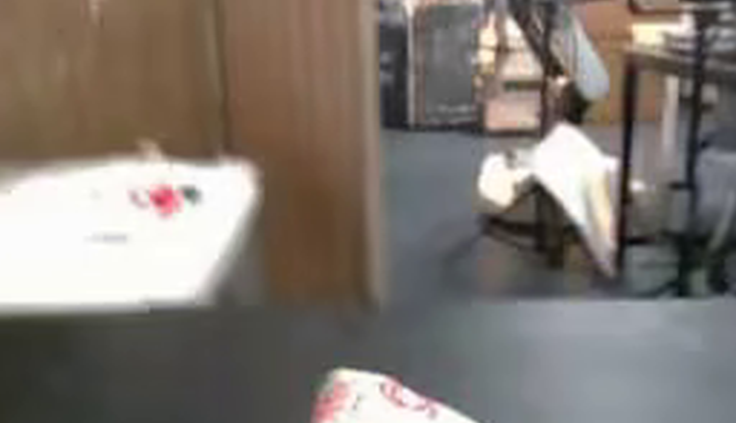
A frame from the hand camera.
[request] what is distance of pixel (x=625, y=404) to the camera
Measure in meters. Format: JSON
[reply] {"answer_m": 0.458}
[request] Work out how far pixel (x=7, y=294) is from the camera's viewpoint. Measure in meters. Format: JSON
[reply] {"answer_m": 0.667}
[request] how far away is pixel (x=717, y=44) from the camera in this shot
Measure in meters. Format: JSON
[reply] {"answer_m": 2.826}
[request] Say how far pixel (x=389, y=335) is from pixel (x=717, y=44). Measure in meters. Format: JSON
[reply] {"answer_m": 2.522}
